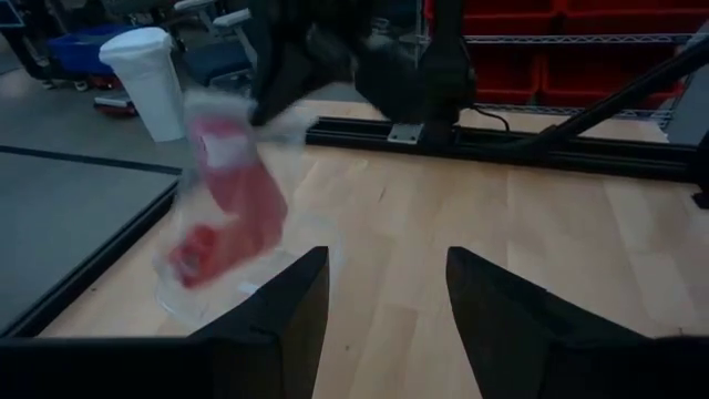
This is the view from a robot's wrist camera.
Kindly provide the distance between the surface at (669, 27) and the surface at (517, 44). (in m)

Roughly 0.588 m

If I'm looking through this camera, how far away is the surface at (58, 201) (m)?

Roughly 1.954 m

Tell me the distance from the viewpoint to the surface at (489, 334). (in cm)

Roughly 7.9 cm

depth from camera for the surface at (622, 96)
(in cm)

Roughly 45.7 cm

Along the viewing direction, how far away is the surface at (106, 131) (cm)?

Roughly 259.9 cm

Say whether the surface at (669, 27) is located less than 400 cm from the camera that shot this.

Yes

